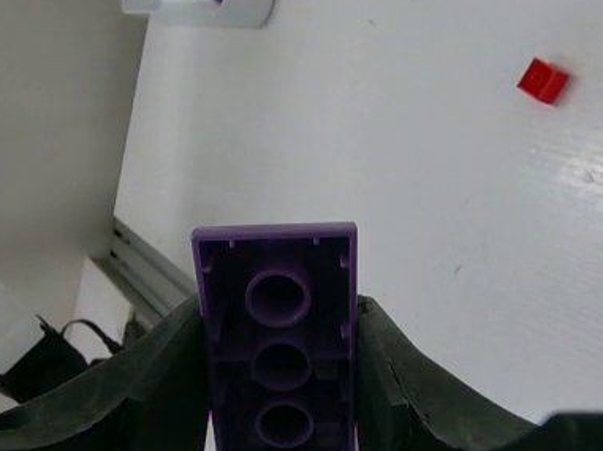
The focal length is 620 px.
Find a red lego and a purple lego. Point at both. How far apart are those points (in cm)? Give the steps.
Red lego: pixel (542, 81), depth ≈ 28.7 cm
Purple lego: pixel (279, 287), depth ≈ 12.8 cm
Gap across the image ≈ 14.0 cm
Depth gap = 28.7 - 12.8 = 15.9 cm
Total distance = √(gap across the image² + depth gap²) = √(14.0² + 15.9²) = 21.2 cm
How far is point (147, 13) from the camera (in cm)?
67.3
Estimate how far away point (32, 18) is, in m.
0.737
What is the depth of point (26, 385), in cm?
50.7
